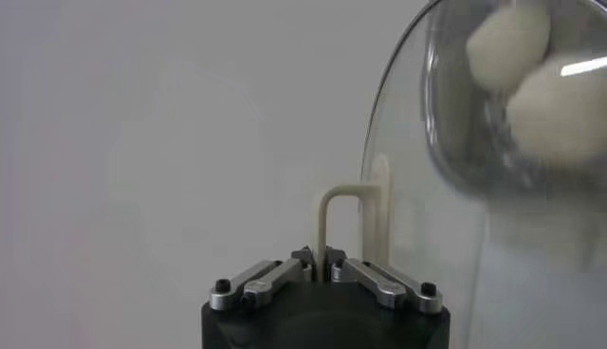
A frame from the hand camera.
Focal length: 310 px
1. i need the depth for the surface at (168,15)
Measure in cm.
Approximately 53.3 centimetres.
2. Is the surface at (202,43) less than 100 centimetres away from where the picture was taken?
Yes.
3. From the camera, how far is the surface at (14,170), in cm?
Approximately 56.5 centimetres.
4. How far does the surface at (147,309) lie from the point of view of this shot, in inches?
Approximately 22.3 inches.
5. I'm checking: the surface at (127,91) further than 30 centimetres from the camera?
Yes.
